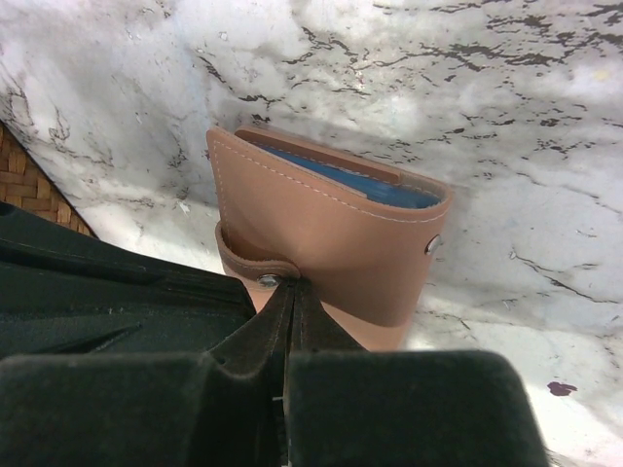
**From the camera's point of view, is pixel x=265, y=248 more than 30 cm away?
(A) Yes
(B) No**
(B) No

